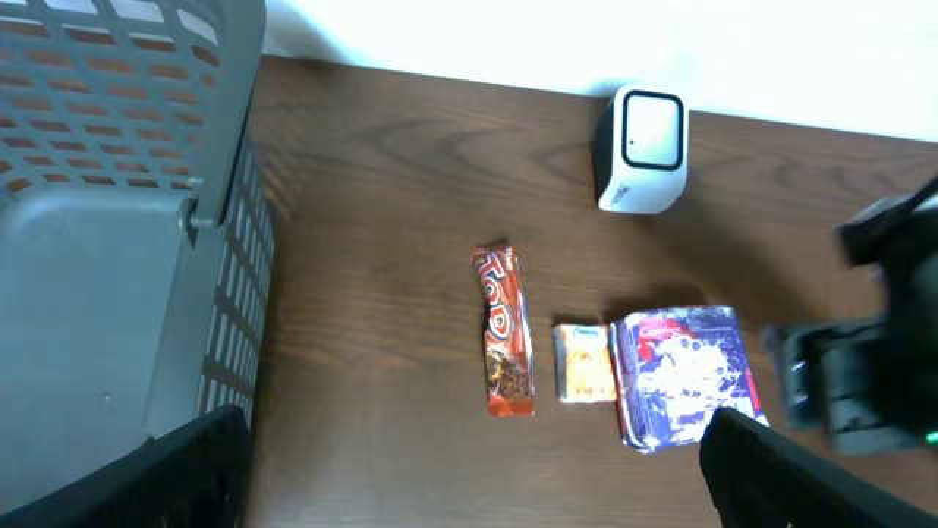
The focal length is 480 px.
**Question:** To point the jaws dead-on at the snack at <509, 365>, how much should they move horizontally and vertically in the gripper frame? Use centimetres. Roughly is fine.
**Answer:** right by 4 centimetres; down by 22 centimetres

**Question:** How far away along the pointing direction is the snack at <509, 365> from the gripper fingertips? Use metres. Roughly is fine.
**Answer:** 0.30 metres

